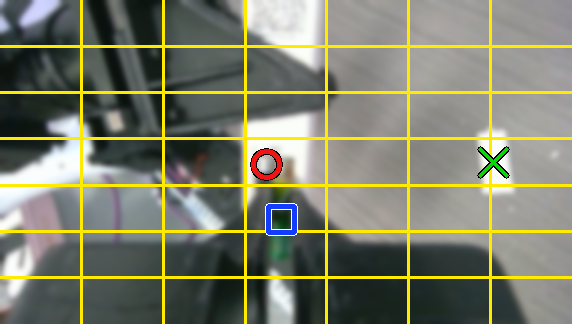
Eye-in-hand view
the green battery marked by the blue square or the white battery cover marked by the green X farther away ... The white battery cover
